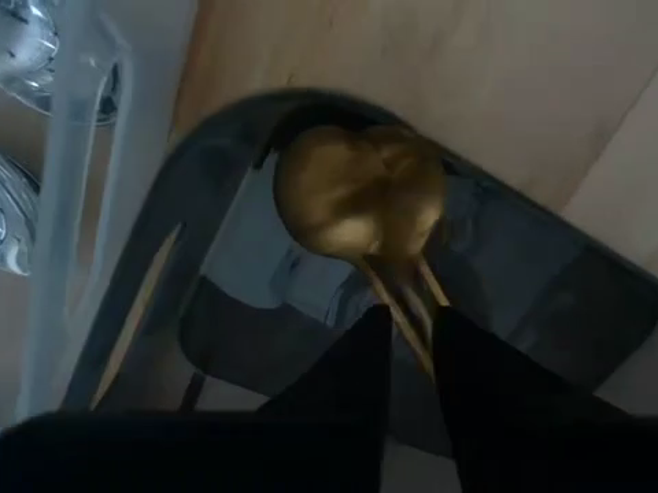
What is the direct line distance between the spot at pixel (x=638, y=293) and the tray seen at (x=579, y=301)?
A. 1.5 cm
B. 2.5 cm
B.
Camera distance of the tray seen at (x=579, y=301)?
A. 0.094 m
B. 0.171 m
B.
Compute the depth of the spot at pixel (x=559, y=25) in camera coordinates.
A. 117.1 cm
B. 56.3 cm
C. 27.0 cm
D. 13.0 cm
D.
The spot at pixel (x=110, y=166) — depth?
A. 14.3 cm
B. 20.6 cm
A.
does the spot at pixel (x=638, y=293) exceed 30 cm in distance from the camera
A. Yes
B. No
B.
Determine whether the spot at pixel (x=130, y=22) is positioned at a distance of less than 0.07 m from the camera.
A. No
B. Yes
A.
